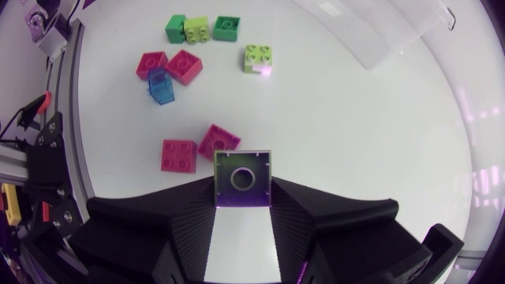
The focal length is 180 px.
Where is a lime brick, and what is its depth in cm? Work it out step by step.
Pixel: (258, 57)
Edge pixels: (243, 58), (272, 60)
Apparent size = √((272 - 243)² + (60 - 58)²) = 29 px
Physical size ≈ 3.2 cm
Depth = focal length × physical size / apparent size = 180 × 3.2 / 29 = 19.9 cm
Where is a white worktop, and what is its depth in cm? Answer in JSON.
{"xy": [355, 142], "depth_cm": 19.4}
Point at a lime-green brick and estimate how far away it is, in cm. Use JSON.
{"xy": [243, 181], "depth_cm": 9.5}
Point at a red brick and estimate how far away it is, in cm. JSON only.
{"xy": [180, 155], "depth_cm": 16.3}
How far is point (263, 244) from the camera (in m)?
0.16
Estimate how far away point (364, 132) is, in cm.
19.8
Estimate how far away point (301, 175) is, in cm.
18.1
